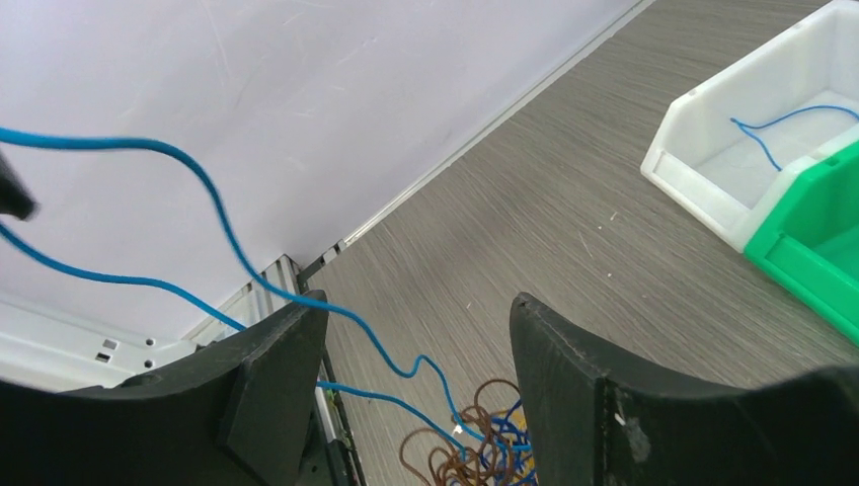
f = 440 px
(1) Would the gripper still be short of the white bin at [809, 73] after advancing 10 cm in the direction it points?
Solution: yep
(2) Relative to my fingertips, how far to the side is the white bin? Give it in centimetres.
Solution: The side offset from the fingertips to the white bin works out to 33.2 cm right.
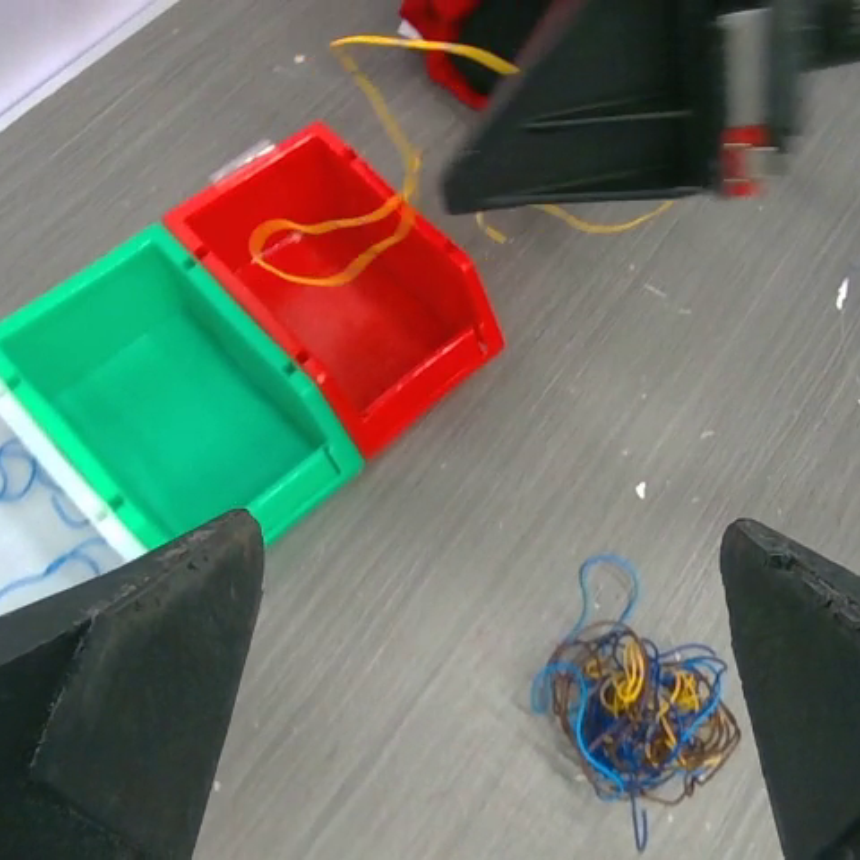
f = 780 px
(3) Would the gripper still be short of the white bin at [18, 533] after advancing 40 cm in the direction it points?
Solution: nope
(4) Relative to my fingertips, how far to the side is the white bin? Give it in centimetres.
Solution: The side offset from the fingertips to the white bin works out to 28.2 cm left.
